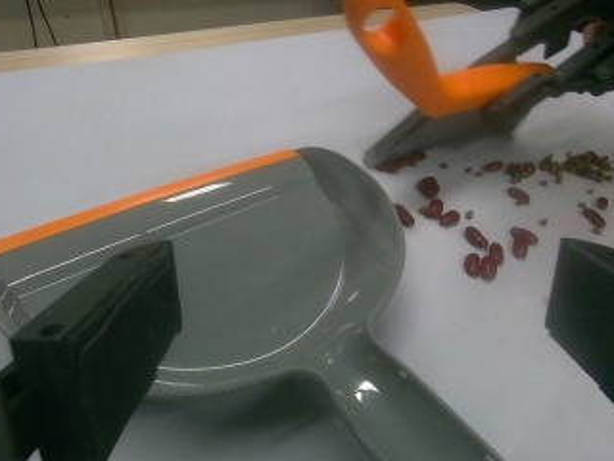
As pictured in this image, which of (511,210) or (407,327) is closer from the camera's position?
(407,327)

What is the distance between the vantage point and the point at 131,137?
28.2 centimetres

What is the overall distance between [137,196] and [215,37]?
12.35 inches

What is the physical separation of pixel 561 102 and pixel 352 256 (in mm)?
317

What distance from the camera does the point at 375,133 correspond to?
31.7cm

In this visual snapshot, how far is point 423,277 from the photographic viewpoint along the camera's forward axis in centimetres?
21.7

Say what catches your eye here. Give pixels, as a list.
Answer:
- dustpan handle (396, 404)

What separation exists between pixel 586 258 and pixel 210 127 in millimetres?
267

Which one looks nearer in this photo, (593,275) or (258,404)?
(593,275)

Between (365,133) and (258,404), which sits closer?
(258,404)

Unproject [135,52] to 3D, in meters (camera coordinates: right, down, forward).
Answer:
(-0.173, -0.179, 0.424)

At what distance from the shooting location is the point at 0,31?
1104 mm

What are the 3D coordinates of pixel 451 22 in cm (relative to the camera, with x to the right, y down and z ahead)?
(19.4, -27.8, 54.7)

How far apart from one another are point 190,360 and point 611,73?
0.871 feet

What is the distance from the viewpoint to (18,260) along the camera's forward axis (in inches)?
7.56

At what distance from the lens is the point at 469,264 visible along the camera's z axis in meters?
0.224

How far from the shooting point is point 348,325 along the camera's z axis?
0.186 meters

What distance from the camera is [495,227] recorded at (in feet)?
0.824
